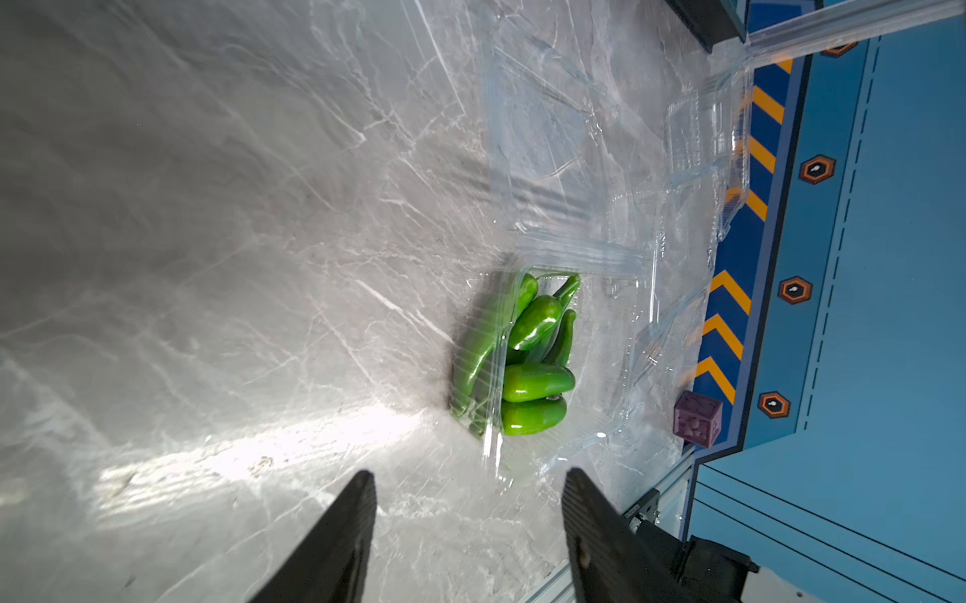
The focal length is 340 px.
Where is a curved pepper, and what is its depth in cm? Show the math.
Pixel: (538, 319)
Edge pixels: (512, 348), (556, 299)
Size in pixels = √((556 - 512)² + (348 - 299)²) = 66 px
Real size ≈ 4.4 cm
Depth = focal length · real size / size in pixels = 340 · 4.4 / 66 = 22.7 cm
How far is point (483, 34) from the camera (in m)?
0.204
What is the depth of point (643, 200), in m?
0.378
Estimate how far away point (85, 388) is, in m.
0.115
